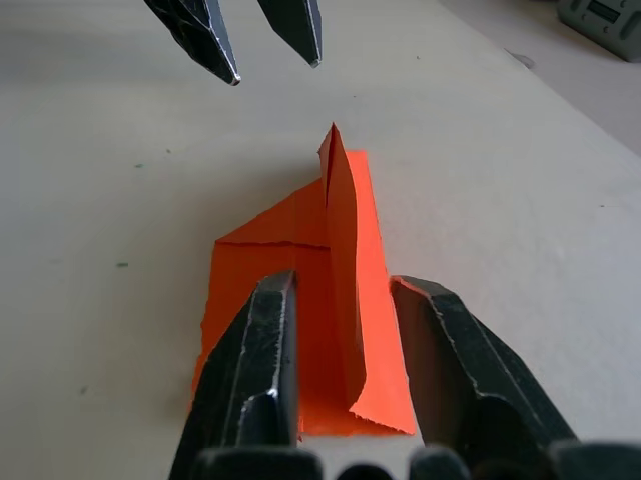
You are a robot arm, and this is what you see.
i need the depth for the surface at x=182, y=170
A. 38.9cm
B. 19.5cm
B. 19.5cm

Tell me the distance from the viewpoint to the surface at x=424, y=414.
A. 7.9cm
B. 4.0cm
A. 7.9cm

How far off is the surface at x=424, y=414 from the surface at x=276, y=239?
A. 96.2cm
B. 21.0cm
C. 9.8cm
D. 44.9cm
C. 9.8cm

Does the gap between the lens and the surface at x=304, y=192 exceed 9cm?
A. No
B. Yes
B. Yes

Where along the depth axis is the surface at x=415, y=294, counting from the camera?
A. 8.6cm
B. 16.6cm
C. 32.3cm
A. 8.6cm

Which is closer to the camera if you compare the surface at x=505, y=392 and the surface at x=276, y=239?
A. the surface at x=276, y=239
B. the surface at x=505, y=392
B. the surface at x=505, y=392

